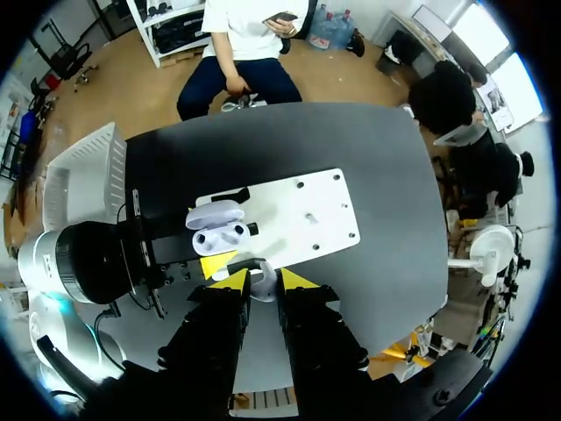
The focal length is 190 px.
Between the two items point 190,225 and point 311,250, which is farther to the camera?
point 311,250

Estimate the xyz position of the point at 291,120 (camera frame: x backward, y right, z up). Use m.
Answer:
(-0.382, 0.047, 0.186)

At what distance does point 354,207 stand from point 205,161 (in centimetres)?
32.1

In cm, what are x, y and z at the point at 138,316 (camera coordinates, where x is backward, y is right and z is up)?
(-28.1, -29.5, -25.2)

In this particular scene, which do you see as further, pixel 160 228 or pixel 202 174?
pixel 202 174

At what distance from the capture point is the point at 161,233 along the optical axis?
0.507ft

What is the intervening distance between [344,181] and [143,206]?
0.424 metres

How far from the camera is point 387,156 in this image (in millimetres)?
394

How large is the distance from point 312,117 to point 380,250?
34.0 centimetres

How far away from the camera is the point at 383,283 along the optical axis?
344 mm

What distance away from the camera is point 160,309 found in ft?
0.456

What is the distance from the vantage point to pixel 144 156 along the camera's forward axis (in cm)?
34.0

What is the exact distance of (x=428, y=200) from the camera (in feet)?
1.283

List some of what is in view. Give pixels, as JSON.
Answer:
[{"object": "small white earbud", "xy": [261, 288]}]

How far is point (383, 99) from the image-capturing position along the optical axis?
134.3 cm

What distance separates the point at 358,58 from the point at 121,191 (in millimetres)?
2379

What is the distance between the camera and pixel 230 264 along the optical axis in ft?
0.994

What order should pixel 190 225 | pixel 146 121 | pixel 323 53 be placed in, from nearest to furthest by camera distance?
pixel 190 225 → pixel 146 121 → pixel 323 53
